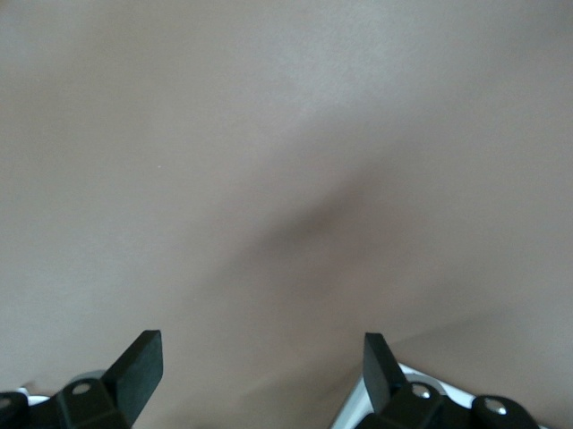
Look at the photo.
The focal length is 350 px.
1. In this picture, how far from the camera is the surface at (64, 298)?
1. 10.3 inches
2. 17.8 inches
2
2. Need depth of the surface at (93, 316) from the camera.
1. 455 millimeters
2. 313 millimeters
1
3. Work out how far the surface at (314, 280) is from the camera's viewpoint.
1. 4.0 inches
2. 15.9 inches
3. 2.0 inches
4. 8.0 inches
2
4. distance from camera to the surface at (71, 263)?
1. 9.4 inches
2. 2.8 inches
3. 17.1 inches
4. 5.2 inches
3
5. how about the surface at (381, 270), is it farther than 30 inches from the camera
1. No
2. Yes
1
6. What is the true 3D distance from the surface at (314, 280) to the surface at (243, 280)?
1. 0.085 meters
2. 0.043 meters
1
